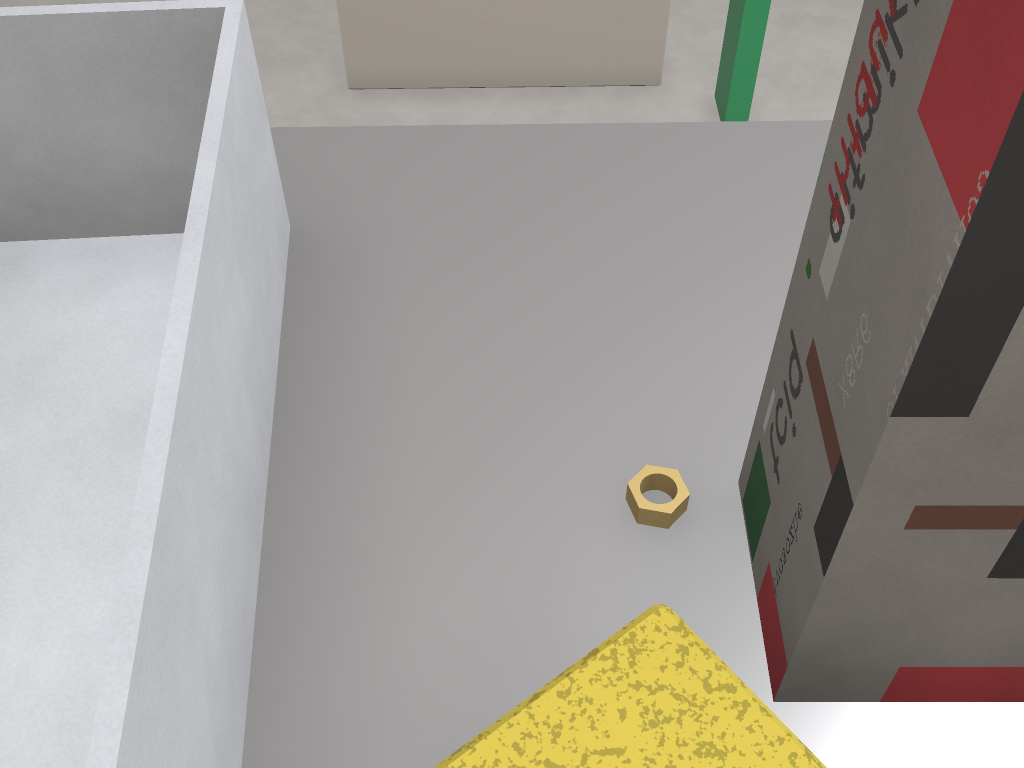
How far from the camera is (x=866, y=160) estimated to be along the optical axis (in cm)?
17.0

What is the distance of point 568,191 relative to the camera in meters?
0.342

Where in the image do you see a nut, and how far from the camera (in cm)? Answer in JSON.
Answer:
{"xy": [660, 483], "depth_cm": 26.6}

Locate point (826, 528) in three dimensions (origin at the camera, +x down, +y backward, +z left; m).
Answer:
(0.025, -0.192, -0.055)

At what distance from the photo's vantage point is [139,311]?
30.4cm

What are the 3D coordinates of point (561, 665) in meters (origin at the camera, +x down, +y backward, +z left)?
(0.061, -0.238, -0.011)

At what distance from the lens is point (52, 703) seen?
0.230 metres

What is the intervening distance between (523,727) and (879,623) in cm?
6.9

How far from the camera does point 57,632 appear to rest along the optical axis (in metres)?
0.241

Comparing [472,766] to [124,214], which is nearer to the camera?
[472,766]

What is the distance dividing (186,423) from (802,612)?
0.390 ft

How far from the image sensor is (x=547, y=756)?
19.5 centimetres

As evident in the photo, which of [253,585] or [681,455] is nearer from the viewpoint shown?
[253,585]

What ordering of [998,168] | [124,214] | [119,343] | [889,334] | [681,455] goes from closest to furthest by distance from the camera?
[998,168] < [889,334] < [681,455] < [119,343] < [124,214]

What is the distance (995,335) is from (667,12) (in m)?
1.551

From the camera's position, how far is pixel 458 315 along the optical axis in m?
0.307

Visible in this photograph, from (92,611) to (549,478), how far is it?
0.109 metres

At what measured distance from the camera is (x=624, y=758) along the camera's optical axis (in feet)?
0.639
